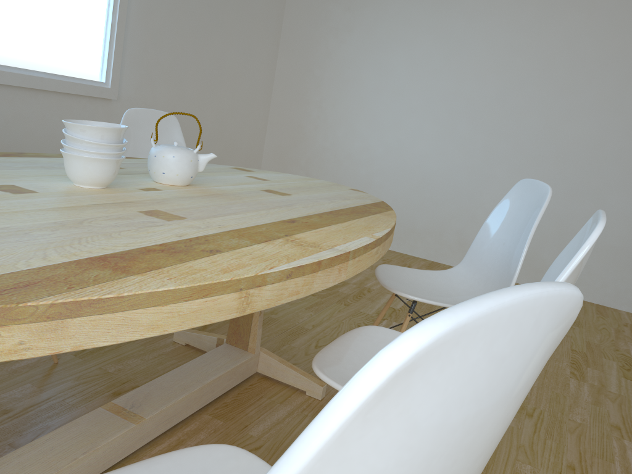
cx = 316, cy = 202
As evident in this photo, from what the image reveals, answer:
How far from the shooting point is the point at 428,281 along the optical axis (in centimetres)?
206

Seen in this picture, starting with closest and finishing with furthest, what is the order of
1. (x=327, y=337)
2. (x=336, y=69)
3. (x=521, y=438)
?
(x=521, y=438) < (x=327, y=337) < (x=336, y=69)

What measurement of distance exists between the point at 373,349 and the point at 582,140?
3.30 meters

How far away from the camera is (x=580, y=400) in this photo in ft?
7.59

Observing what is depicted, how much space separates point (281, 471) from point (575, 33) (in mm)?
4350

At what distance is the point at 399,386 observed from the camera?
0.27 meters

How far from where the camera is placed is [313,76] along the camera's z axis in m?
4.86

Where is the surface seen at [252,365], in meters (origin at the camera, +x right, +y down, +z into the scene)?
(-0.24, 0.60, 2.02)

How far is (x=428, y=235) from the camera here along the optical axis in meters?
4.50

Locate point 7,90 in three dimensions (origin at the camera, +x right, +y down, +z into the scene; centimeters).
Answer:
(-156, -57, 277)

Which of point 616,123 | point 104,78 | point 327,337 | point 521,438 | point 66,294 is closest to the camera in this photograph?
point 66,294

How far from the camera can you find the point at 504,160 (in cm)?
421

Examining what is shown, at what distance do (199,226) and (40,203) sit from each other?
317 millimetres

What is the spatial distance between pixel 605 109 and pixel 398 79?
1.56 meters

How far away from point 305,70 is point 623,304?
10.3ft

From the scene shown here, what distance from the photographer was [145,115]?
8.63ft

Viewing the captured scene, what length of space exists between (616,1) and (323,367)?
3.81 meters

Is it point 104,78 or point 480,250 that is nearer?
point 480,250

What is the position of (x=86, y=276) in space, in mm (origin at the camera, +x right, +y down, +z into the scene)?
(-306, 98, 729)

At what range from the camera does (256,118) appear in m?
4.90

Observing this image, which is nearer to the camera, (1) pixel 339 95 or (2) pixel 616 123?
(2) pixel 616 123

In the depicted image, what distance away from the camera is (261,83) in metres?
4.86

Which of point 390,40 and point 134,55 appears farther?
point 390,40
